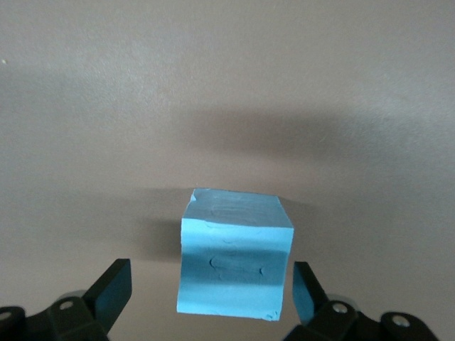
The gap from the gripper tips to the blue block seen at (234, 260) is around 2.4 cm.
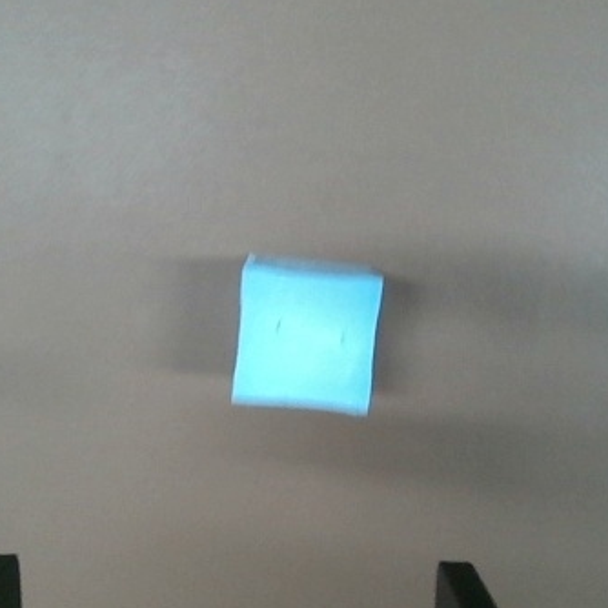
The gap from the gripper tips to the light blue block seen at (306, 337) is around 15.8 cm.
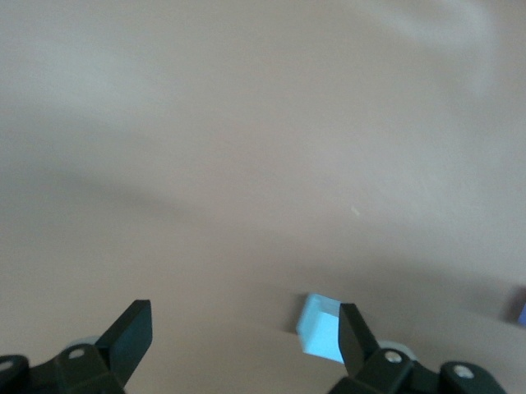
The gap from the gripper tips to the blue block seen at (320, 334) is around 28.3 cm.
